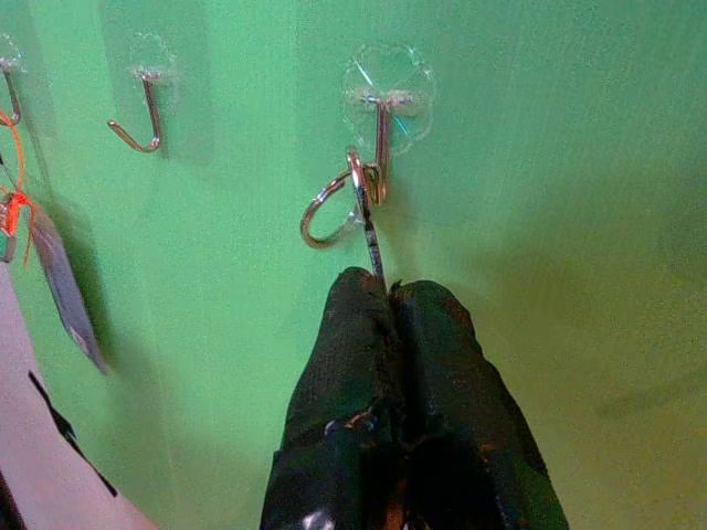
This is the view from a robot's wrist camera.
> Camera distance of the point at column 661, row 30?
7.5 cm
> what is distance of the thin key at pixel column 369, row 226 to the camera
10.9 cm
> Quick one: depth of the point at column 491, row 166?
9.7 cm
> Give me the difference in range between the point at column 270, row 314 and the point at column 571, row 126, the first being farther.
6.8 cm
